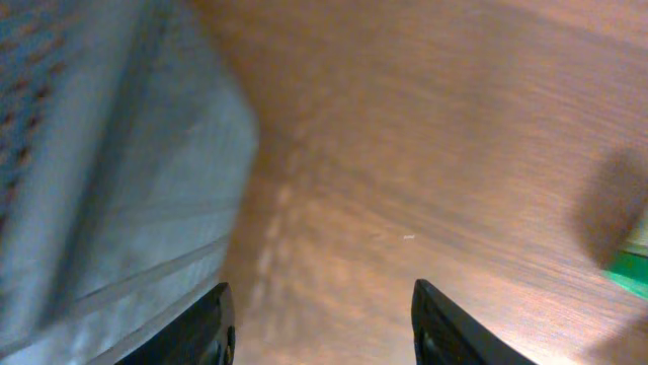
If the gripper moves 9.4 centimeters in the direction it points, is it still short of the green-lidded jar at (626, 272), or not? yes
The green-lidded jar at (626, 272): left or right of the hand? right
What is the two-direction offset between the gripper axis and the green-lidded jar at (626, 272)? right: 26.8 centimeters, then down: 12.6 centimeters
